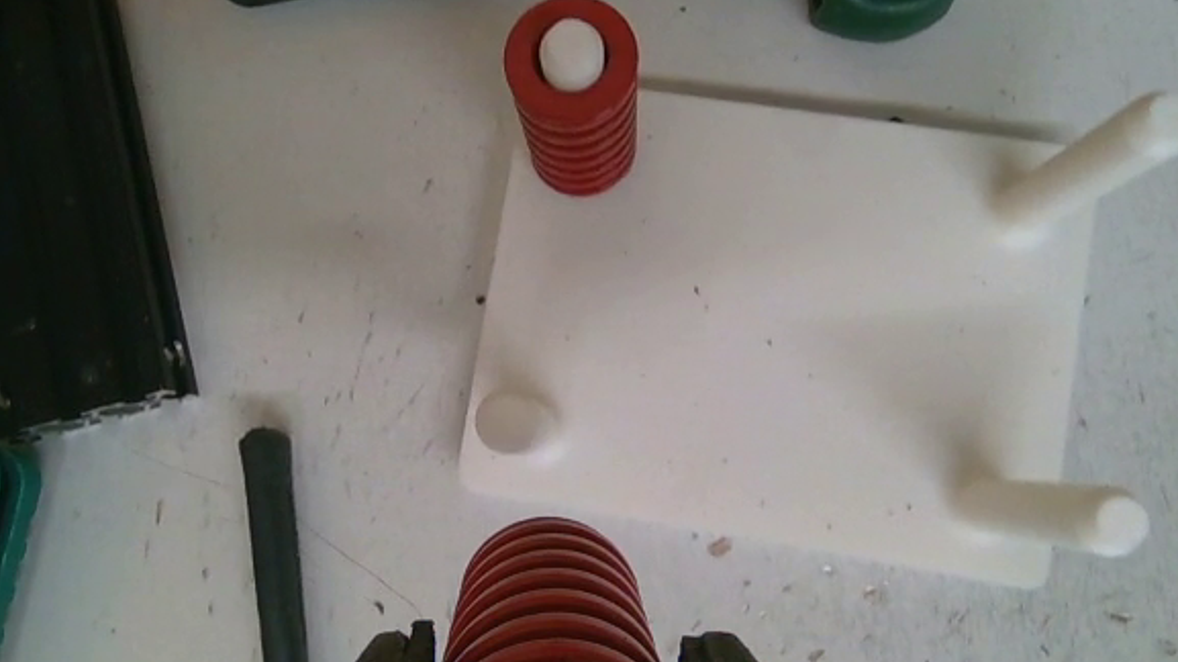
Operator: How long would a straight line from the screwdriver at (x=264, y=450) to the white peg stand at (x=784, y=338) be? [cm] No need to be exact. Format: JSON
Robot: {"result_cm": 15}
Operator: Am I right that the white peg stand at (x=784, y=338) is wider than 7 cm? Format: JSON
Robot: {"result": true}
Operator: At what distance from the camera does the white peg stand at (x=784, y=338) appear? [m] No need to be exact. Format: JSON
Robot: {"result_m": 0.22}
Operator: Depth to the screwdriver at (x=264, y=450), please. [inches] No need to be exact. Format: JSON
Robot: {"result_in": 9}
